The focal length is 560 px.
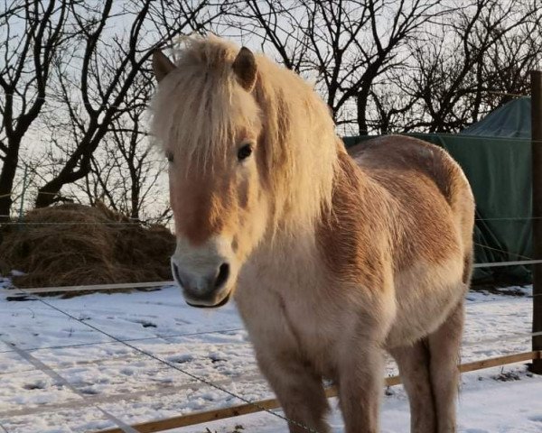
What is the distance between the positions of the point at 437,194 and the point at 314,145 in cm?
128

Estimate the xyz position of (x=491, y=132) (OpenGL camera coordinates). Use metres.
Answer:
(3.61, 1.38, -9.10)

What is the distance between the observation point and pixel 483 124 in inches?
378

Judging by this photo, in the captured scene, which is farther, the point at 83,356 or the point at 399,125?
the point at 399,125

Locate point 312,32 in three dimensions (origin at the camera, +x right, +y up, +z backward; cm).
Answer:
(88, 393, -1187)

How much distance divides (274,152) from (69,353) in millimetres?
3468

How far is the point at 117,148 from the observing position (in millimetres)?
9969

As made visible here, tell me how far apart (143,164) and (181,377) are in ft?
15.3

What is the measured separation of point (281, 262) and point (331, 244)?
0.60 ft

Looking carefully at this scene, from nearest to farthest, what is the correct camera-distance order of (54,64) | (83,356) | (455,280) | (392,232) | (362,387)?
(362,387), (392,232), (455,280), (83,356), (54,64)

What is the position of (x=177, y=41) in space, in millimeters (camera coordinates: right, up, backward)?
(-309, 582, -1845)

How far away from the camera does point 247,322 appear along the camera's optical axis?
80.1 inches

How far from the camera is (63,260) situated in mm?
7180

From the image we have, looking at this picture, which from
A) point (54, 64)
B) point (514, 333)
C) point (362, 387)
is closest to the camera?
point (362, 387)

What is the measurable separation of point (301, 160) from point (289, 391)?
865mm

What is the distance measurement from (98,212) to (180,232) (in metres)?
6.94

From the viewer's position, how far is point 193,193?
1.48 m

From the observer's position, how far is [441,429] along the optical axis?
2881 mm

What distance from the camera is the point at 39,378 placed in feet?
12.4

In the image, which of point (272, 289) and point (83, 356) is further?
point (83, 356)

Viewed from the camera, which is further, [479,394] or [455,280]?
[479,394]

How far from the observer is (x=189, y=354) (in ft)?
15.0

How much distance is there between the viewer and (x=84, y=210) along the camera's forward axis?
26.2ft
